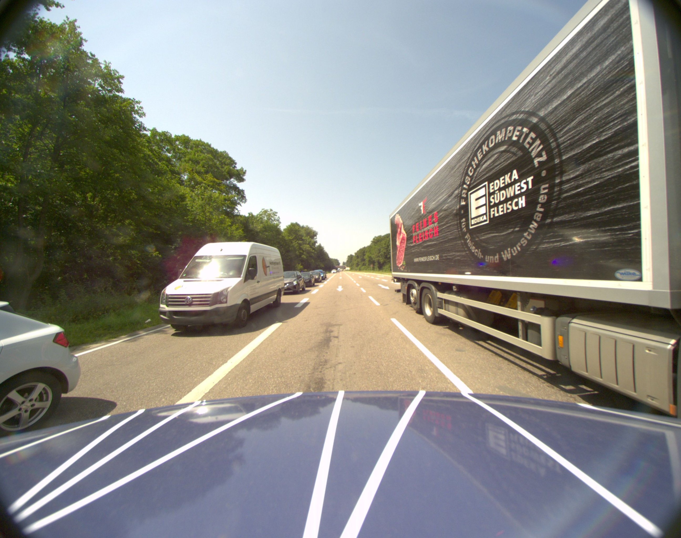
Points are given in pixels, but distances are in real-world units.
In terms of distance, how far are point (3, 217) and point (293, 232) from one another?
56340mm

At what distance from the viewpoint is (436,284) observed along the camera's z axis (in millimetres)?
5562

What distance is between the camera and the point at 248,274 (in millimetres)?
7739

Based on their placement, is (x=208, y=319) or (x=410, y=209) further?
(x=410, y=209)

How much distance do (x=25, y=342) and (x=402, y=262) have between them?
26.9ft

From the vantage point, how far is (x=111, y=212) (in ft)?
44.8

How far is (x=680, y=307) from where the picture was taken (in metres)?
1.59

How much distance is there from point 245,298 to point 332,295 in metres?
8.87

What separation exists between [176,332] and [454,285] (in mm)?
7026

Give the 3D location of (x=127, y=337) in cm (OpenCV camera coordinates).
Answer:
(-578, 179, 646)

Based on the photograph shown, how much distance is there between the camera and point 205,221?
25.6m

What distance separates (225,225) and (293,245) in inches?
1117

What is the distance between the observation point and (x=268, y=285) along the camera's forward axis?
29.2 feet

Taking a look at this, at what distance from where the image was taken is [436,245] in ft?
17.7

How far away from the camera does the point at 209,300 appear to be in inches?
227

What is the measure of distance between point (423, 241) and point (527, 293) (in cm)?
358

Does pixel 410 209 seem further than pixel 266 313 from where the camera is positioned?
No

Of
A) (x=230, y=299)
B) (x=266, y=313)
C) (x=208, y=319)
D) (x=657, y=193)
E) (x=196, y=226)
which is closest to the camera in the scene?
(x=657, y=193)

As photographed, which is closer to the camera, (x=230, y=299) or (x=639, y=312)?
(x=639, y=312)

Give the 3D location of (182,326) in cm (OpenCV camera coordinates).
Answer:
(-376, 131, 566)

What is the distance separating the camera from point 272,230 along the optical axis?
5269 centimetres

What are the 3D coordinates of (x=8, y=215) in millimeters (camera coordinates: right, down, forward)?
(-16459, -2768, 11821)

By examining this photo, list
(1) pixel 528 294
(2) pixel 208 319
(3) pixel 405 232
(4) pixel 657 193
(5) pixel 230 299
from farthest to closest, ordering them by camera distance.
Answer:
(3) pixel 405 232, (5) pixel 230 299, (2) pixel 208 319, (1) pixel 528 294, (4) pixel 657 193
